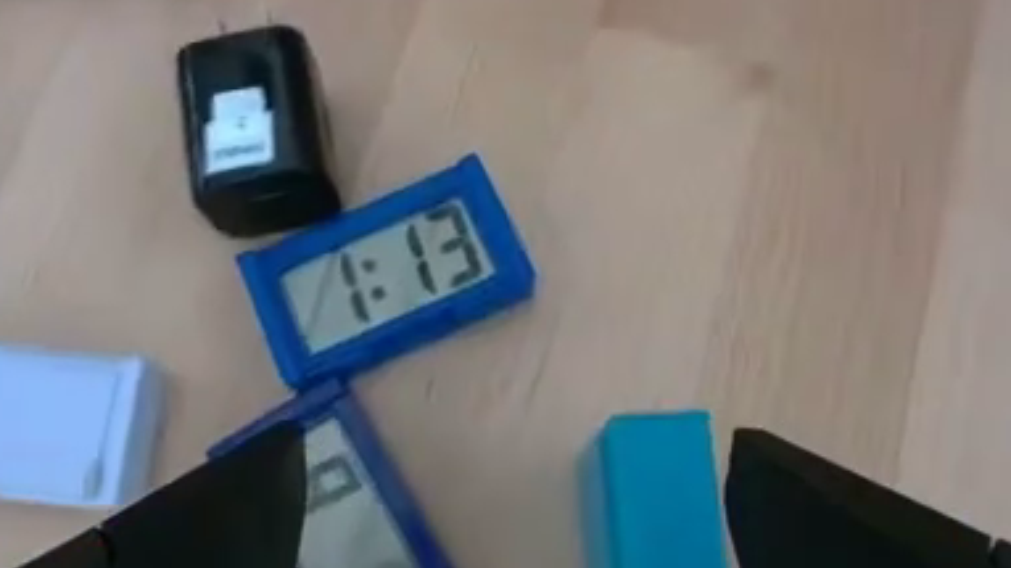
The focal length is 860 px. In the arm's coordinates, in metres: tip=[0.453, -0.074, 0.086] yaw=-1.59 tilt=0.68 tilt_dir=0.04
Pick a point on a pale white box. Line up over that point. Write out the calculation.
Pale white box: pixel (17, 424)
Spot straight below the gripper: (500, 523)
Offset right in the picture: about -0.108 m
Offset up in the picture: about 0.022 m
Picture right, in the arm's axes = (cos(yaw), sin(yaw)) = (cos(-1.59), sin(-1.59)) = (-0.019, -1.000)
Picture up, in the arm's axes = (-sin(yaw), cos(yaw)) = (1.000, -0.019)
Move = offset right * picture right + offset up * picture up = -0.108 * (-0.019, -1.000) + 0.022 * (1.000, -0.019) = (0.024, 0.108) m
Goal = tip + move = (0.453, -0.074) + (0.024, 0.108) = (0.477, 0.034) m
Distance to move = sqrt(0.024^2 + 0.108^2) = 0.111 m
Already lined up (within 0.02 m)? 0.111 >= 0.02, so no
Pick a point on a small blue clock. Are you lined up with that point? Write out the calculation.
Small blue clock: pixel (376, 281)
Spot straight below the gripper: (500, 523)
Offset right in the picture: about -0.027 m
Offset up in the picture: about 0.053 m
Picture right, in the arm's axes = (cos(yaw), sin(yaw)) = (cos(-1.59), sin(-1.59)) = (-0.019, -1.000)
Picture up, in the arm's axes = (-sin(yaw), cos(yaw)) = (1.000, -0.019)
Move = offset right * picture right + offset up * picture up = -0.027 * (-0.019, -1.000) + 0.053 * (1.000, -0.019) = (0.054, 0.026) m
Goal = tip + move = (0.453, -0.074) + (0.054, 0.026) = (0.507, -0.048) m
Distance to move = sqrt(0.054^2 + 0.026^2) = 0.060 m
Lined up (within 0.02 m)? 0.060 >= 0.02, so no
